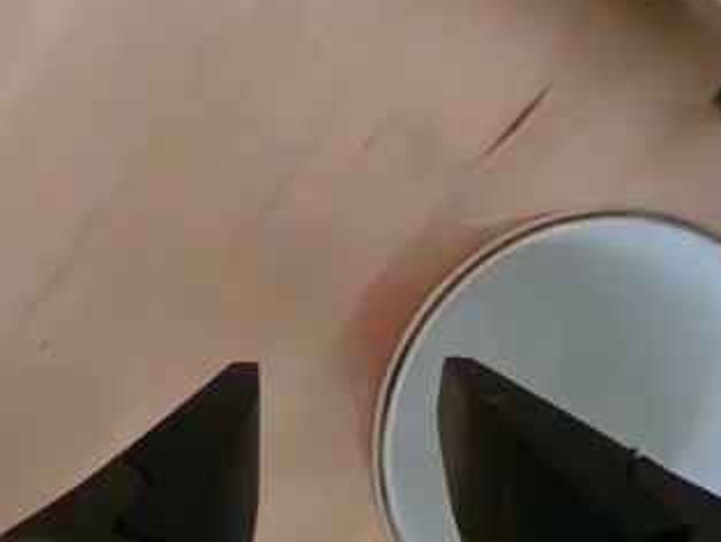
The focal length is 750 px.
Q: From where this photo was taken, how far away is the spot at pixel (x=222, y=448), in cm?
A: Around 7.9 centimeters
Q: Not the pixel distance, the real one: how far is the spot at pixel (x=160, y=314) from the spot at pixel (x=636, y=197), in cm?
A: Around 16.5 centimeters
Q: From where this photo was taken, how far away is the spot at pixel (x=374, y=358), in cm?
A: Around 25.6 centimeters
